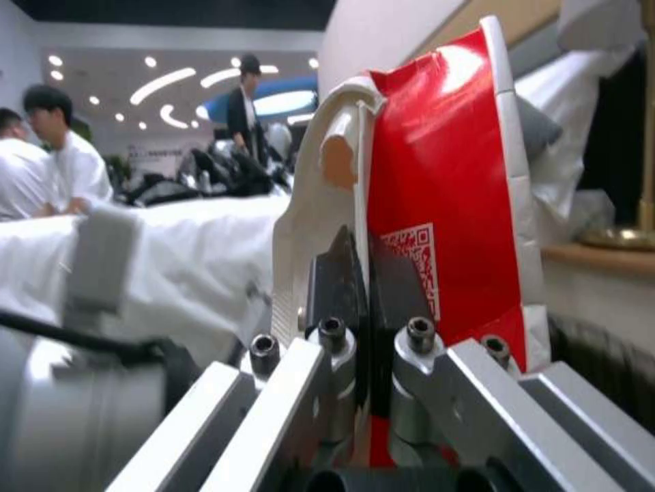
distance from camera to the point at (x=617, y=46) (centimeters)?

About 73.0 cm.

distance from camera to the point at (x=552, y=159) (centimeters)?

About 74.6 cm.

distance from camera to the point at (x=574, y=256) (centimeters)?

About 64.0 cm.

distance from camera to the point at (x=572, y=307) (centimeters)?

About 66.2 cm.

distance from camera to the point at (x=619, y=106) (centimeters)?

About 78.4 cm.

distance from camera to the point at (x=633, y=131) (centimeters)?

About 77.1 cm.

